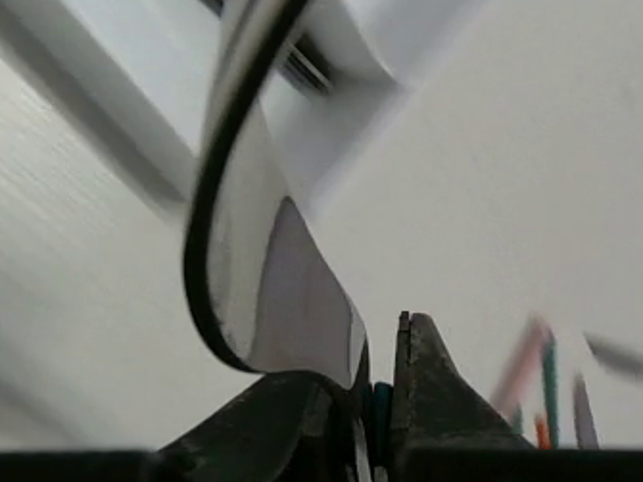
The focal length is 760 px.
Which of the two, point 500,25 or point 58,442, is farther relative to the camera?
point 500,25

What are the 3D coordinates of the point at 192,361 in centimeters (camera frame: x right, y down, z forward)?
(-4.6, 4.5, 28.4)

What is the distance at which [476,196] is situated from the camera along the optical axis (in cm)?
37.6

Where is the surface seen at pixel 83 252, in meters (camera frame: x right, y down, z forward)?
(-0.074, 0.004, 0.246)

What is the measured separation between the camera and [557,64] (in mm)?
395

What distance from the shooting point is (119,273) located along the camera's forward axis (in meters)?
0.256

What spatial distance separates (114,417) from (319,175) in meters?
0.109

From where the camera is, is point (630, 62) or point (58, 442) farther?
point (630, 62)

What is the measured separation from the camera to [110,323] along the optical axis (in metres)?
0.258

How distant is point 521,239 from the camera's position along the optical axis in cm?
41.1

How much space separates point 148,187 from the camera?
25.5 centimetres

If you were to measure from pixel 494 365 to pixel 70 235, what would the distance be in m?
0.262

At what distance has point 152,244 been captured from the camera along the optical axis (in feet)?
0.858

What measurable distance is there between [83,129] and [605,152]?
0.331 m

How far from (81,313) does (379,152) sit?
0.453ft

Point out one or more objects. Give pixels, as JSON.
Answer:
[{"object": "fork", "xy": [252, 177]}]

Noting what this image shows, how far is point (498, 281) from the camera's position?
40.6 cm

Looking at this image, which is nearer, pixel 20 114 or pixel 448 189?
pixel 20 114
